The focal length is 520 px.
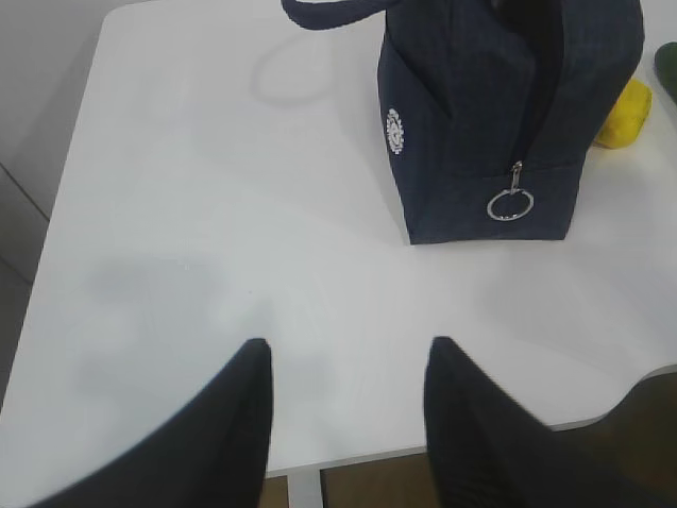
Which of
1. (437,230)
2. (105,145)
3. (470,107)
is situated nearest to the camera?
(470,107)

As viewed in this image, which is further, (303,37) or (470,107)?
(303,37)

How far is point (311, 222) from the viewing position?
0.435 m

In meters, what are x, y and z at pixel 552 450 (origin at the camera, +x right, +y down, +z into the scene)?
(0.030, 0.028, 0.075)

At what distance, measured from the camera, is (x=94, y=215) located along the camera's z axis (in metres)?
0.462

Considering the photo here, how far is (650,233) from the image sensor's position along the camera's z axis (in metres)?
0.399

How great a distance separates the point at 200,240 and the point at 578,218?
30.4cm

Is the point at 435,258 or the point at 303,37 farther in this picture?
the point at 303,37

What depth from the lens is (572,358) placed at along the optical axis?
1.149 feet

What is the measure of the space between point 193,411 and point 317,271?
0.321 metres

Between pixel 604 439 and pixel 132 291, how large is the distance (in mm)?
345

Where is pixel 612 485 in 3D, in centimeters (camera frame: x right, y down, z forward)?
(3.4, 2.9, 6.6)

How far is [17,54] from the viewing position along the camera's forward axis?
64.6cm

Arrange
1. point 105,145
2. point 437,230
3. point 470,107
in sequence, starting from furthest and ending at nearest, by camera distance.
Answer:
1. point 105,145
2. point 437,230
3. point 470,107

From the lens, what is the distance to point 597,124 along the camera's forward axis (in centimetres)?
31.5

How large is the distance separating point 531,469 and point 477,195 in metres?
0.294

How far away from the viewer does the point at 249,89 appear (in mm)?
543

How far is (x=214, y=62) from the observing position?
0.576m

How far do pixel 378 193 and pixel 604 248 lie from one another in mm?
179

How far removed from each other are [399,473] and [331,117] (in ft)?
1.067

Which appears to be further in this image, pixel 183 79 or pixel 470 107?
pixel 183 79

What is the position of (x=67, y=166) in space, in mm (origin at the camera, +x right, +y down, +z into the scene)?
(-259, -84, 501)

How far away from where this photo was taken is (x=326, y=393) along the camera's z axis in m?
0.352
